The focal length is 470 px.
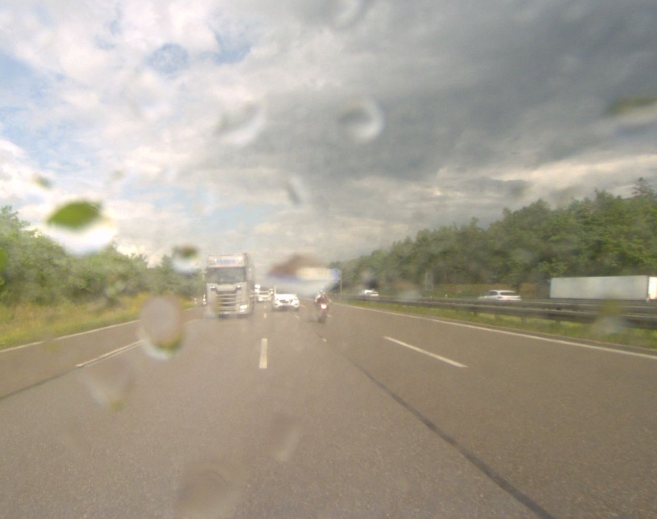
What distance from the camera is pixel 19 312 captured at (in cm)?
2388

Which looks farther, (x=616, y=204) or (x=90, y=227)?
(x=616, y=204)

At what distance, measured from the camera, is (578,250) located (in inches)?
3356

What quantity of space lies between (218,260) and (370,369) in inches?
742

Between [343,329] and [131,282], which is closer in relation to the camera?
[343,329]

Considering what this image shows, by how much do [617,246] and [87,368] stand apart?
265ft

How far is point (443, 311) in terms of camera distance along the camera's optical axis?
25706 millimetres

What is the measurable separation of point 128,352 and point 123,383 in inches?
168

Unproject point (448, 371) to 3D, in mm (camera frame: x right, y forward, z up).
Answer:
(2138, 9857, -2204)

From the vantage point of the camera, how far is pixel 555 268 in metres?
84.2

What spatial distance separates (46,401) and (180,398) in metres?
2.15

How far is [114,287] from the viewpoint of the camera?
132 feet

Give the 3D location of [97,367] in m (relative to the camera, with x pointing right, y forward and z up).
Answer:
(-5.26, 9.59, -2.43)

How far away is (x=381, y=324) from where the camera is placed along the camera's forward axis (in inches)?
870

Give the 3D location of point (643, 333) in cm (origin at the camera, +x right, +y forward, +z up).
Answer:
(708, 1340, -185)

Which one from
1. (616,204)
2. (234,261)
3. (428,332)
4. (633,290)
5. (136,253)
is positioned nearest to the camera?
(428,332)

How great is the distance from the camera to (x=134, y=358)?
36.3 feet

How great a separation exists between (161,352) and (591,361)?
10.1 m

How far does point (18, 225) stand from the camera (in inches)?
1151

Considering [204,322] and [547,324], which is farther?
[204,322]

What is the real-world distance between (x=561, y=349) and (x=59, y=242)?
106 ft

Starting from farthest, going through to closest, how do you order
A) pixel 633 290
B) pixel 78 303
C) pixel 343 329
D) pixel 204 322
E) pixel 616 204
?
pixel 616 204
pixel 633 290
pixel 78 303
pixel 204 322
pixel 343 329

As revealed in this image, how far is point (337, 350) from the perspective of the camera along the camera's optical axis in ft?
43.2
